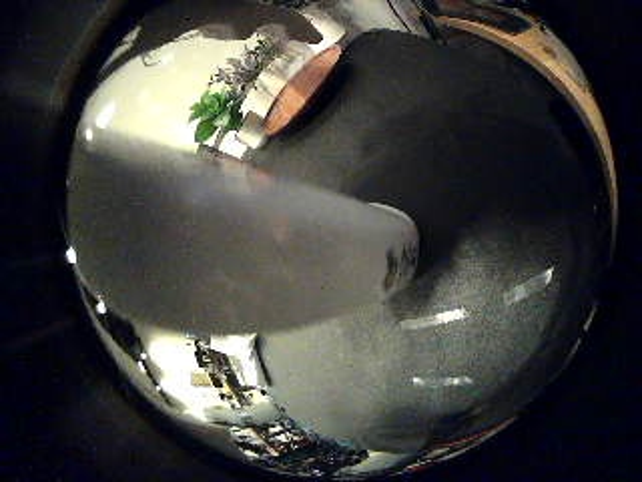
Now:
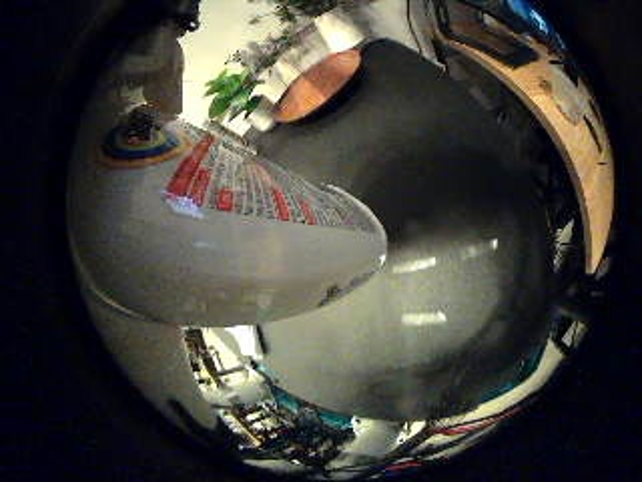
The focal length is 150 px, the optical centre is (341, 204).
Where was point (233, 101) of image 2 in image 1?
[216, 121]
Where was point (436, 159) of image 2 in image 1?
[452, 148]
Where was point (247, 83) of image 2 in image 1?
[232, 101]
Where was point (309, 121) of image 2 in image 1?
[300, 127]
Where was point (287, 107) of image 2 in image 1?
[275, 118]
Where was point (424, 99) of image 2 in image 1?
[421, 76]
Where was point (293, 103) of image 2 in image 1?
[280, 112]
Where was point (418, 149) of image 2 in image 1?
[424, 138]
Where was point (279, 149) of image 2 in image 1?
[270, 165]
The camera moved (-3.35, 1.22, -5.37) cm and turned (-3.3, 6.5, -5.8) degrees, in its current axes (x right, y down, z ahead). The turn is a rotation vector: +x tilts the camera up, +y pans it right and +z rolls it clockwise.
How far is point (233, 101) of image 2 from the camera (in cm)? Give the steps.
Same point in image 1: (216, 121)
Lens distortion: too large to triangulate
Estimated depth ≈ 26.4 cm
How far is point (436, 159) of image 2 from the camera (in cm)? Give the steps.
Same point in image 1: (452, 148)
Lens distortion: too large to triangulate
Estimated depth ≈ 16.5 cm
